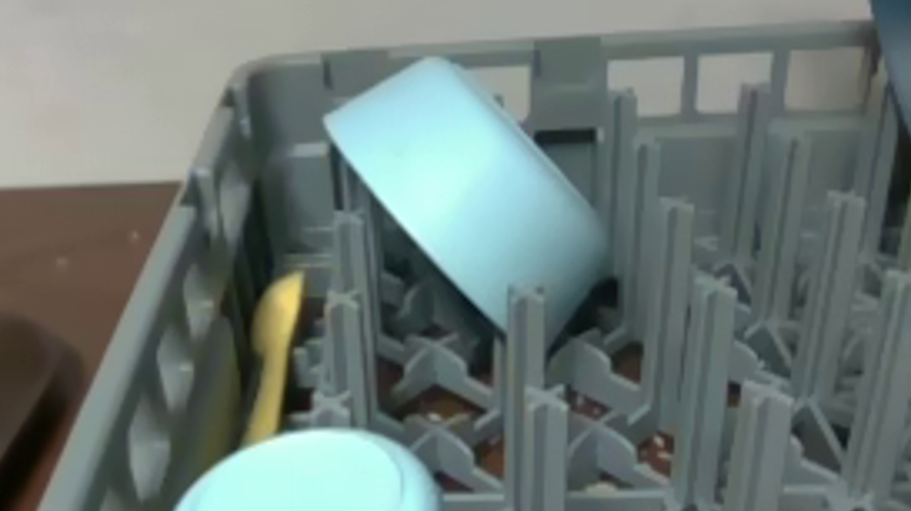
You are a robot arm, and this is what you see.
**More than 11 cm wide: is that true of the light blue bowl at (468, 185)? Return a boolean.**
False

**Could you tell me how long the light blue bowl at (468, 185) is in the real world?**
Approximately 10.2 cm.

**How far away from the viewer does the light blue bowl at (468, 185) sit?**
Approximately 34.9 cm.

